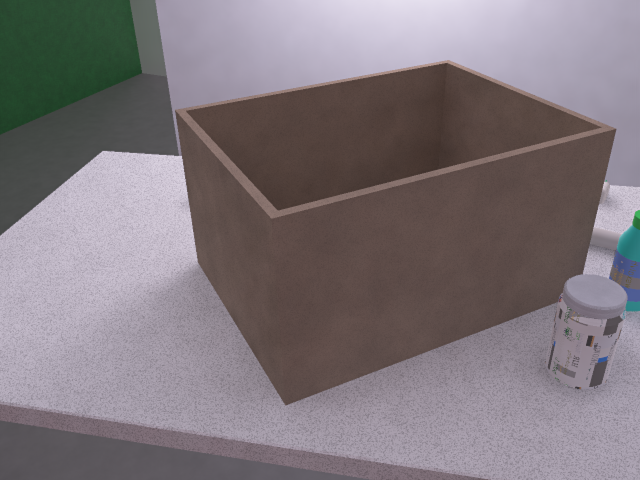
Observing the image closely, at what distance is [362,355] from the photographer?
670 mm

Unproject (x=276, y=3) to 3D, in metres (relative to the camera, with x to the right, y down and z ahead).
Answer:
(-0.092, -0.498, 1.347)

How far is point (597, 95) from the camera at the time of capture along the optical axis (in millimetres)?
1310

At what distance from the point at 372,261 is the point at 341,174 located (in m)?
0.32

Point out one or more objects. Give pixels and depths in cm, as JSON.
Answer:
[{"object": "jar", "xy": [586, 331], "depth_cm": 61.7}]

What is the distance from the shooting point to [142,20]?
4.55 meters

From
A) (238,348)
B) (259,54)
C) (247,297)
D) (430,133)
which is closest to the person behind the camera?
(247,297)

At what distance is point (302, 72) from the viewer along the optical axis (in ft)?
4.64

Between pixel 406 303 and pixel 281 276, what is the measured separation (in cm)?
15.8

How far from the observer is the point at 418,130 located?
36.88 inches

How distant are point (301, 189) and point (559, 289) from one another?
0.36m

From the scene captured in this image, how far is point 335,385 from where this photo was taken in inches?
26.51

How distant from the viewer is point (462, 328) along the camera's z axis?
72.6 cm

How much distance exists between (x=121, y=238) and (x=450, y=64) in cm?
53.6

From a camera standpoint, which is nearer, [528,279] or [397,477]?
[397,477]

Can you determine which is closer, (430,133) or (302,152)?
(302,152)

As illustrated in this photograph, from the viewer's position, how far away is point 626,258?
0.74 m

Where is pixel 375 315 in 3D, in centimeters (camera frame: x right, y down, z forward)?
(5.6, 7.7, 65.1)
